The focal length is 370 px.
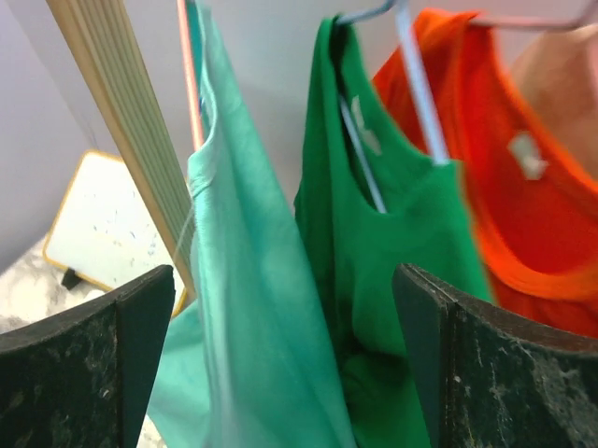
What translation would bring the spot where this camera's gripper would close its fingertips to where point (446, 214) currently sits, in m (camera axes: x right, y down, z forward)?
(0.063, -0.023, -0.007)

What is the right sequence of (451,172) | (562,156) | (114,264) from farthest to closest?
(114,264), (562,156), (451,172)

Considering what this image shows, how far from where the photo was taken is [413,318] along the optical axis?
12.7 cm

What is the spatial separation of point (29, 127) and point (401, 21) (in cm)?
76.6

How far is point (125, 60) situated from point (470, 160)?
0.260 meters

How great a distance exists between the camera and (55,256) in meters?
0.636

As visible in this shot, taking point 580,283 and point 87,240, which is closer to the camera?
point 580,283

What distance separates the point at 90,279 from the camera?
611mm

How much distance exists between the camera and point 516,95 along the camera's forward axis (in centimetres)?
20.8

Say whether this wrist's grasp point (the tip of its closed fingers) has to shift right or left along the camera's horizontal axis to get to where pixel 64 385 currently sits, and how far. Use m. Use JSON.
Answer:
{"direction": "left", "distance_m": 0.044}

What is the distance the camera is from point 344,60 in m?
0.291

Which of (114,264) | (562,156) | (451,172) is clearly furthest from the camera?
(114,264)

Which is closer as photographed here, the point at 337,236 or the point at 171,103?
the point at 337,236

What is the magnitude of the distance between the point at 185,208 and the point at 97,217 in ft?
1.056

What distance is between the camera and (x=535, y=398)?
0.063 metres

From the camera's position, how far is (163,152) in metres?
0.342

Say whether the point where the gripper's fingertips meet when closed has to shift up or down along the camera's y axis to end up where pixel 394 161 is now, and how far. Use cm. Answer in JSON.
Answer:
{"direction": "up", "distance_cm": 5.5}

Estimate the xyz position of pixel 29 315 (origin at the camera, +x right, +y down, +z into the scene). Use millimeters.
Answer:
(-446, 148, 597)

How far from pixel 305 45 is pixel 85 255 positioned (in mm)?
490

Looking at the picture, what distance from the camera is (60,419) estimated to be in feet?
0.250

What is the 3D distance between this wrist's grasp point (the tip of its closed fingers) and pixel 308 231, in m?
0.345

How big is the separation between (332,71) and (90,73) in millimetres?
180

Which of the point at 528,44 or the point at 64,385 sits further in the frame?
the point at 528,44

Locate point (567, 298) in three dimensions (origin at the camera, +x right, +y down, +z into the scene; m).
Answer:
(0.116, 0.031, 0.158)

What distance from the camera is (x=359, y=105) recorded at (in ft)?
0.852

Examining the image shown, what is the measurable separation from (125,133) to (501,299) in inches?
11.51

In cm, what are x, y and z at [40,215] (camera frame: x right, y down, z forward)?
(-53.2, -2.2, 74.4)
